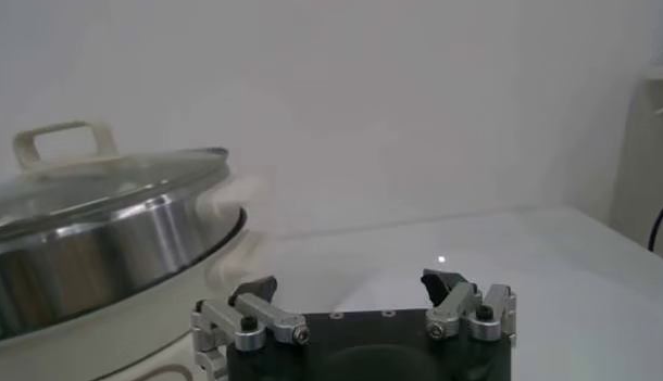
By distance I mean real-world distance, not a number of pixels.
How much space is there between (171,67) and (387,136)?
399 millimetres

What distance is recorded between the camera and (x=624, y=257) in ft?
1.47

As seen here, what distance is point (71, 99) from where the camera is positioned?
0.67m

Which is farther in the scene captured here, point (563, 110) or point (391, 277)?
point (563, 110)

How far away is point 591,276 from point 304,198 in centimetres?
45.3

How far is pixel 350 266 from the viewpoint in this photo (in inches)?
21.68

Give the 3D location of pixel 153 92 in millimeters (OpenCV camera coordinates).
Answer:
(-326, -179, 656)

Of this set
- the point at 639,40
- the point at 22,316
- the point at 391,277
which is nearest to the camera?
the point at 22,316

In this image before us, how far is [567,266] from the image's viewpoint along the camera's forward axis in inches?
17.79

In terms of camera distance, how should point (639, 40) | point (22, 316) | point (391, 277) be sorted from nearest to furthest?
point (22, 316) → point (391, 277) → point (639, 40)

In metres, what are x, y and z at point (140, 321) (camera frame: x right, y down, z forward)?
(-0.151, 0.104, 0.280)

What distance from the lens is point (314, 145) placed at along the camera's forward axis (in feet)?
2.12

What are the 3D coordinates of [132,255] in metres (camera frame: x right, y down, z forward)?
(-0.152, 0.050, 0.270)

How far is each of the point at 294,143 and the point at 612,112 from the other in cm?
53.5

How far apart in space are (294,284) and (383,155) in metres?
0.27

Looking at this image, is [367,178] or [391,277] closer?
[391,277]

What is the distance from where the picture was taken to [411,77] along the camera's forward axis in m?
0.59

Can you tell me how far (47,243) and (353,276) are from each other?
1.217 feet

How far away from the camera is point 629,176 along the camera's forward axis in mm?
615

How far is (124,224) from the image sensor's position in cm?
26.4

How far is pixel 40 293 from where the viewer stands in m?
0.25

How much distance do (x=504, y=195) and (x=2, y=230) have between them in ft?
2.21

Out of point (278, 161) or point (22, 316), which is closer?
point (22, 316)
